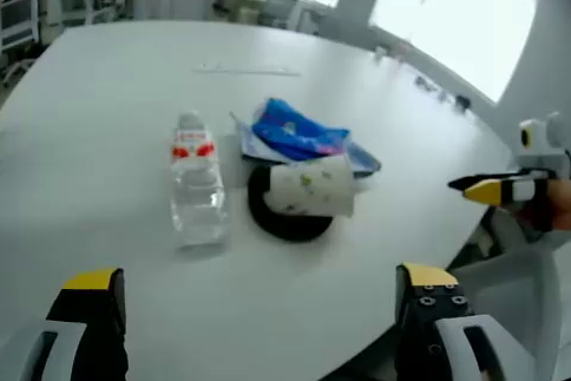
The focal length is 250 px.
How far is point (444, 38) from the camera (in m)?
1.718
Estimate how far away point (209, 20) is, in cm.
124.5
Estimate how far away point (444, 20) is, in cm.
165.2
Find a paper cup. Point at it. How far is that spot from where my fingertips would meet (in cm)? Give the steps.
Where the fingertips would meet: pixel (248, 260), depth ≈ 12.4 cm
Paper cup: pixel (316, 186), depth ≈ 23.3 cm
Forward = object depth - fingertip depth = 23.3 - 12.4 = 10.9 cm
Right of the fingertips ≈ 6.2 cm
Down from the fingertips ≈ -2.9 cm
Distance = √(forward² + right² + down²) = √(10.9² + 6.2² + (-2.9)²) = 12.9 cm
